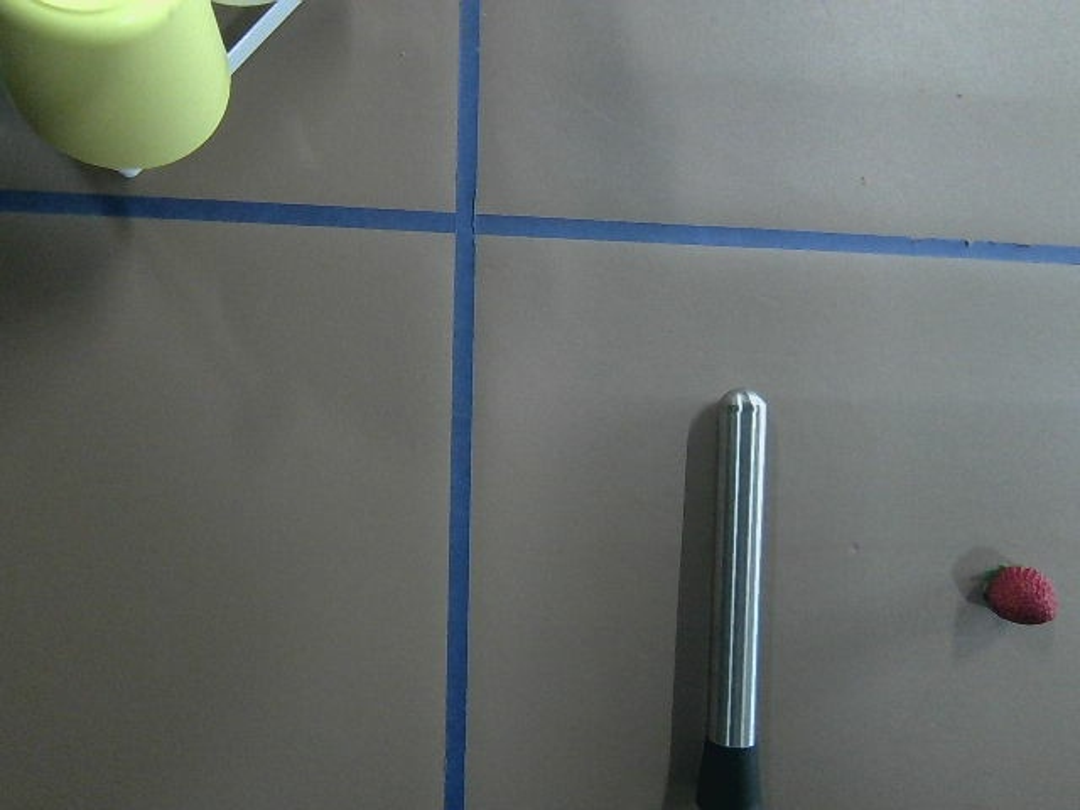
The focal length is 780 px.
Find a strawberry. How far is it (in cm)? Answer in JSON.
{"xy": [1021, 598], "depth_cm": 39.4}
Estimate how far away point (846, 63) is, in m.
0.404
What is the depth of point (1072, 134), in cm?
42.3
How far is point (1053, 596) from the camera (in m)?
0.395
